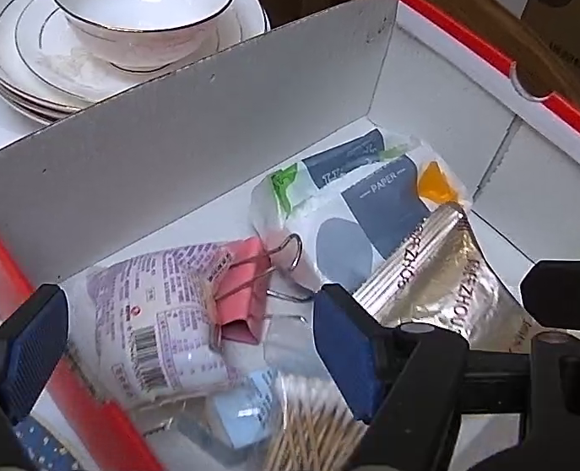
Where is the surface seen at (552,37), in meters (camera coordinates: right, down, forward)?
(0.752, -0.521, 1.604)

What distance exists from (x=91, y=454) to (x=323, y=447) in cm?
10.2

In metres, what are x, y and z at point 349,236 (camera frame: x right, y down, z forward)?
(0.029, 0.001, 0.307)

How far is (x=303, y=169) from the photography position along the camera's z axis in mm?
320

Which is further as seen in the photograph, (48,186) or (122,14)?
(122,14)

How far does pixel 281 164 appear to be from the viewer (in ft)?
1.307

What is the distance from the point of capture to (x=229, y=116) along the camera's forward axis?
32.5cm

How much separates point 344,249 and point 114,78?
0.190 meters

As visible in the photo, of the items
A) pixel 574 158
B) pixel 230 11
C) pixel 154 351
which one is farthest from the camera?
pixel 230 11

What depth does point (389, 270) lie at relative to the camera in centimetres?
29.9

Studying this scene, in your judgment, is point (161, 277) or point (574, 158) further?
point (574, 158)

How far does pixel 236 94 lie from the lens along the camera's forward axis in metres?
0.318

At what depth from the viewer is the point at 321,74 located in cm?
36.1

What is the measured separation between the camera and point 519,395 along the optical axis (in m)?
0.094

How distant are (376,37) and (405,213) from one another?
126mm

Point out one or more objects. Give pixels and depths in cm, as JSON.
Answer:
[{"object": "printed pouch", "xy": [164, 327], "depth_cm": 25.9}]

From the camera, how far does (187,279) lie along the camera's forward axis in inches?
10.80
